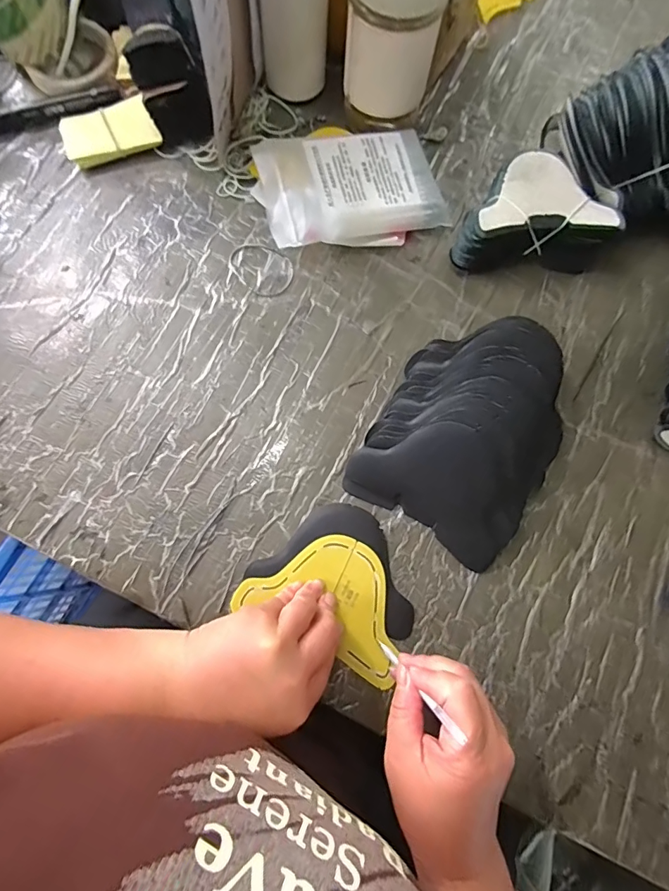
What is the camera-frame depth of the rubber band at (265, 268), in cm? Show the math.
Edges: (229, 268), (294, 269)
Actual size across the line of sight ≈ 6.4 cm
Size in the image = √((294 - 229)² + (269 - 268)²) = 65 px
Focal length ≈ 450 px
Distance = focal length · actual size / size in the image = 450 · 6.4 / 65 = 44.3 cm
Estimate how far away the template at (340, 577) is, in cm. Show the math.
Edges: (231, 597), (393, 683)
Actual size across the line of sight ≈ 14.6 cm
Size in the image = √((393 - 231)² + (683 - 597)²) = 183 px
Distance = focal length · actual size / size in the image = 450 · 14.6 / 183 = 35.9 cm
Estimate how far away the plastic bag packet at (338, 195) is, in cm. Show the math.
Edges: (254, 197), (437, 184)
Actual size across the line of sight ≈ 17.8 cm
Size in the image = √((437 - 254)² + (197 - 184)²) = 183 px
Distance = focal length · actual size / size in the image = 450 · 17.8 / 183 = 43.8 cm
